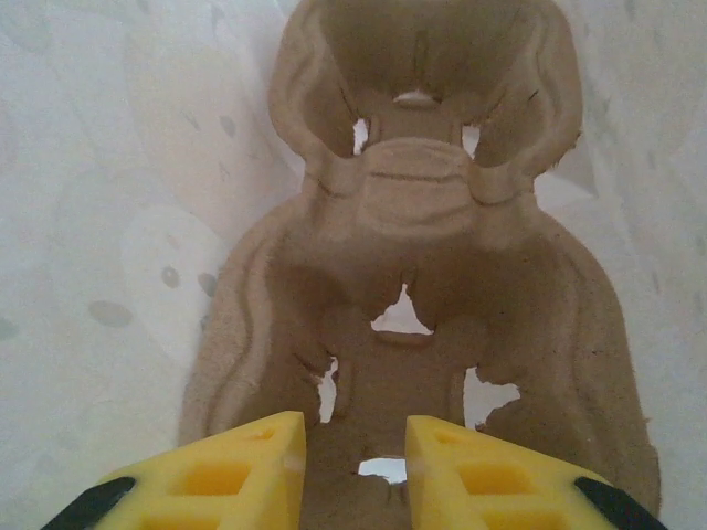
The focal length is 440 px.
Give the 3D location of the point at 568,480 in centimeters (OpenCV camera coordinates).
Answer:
(3.1, 3.1, 6.3)

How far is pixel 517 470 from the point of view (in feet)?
0.23

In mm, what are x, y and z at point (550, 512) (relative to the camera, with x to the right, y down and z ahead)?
(26, 32, 57)

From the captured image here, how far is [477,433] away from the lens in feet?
0.26

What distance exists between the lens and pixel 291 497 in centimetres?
7.8

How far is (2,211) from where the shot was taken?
199 mm

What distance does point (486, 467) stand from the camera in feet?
0.23

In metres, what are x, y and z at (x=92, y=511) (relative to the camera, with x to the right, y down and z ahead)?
(-0.034, 0.032, 0.056)

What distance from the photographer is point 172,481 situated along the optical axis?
64mm

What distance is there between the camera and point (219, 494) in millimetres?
71

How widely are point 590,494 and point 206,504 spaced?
5.3 centimetres

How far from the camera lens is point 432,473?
6.7cm

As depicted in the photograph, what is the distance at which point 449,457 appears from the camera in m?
0.07
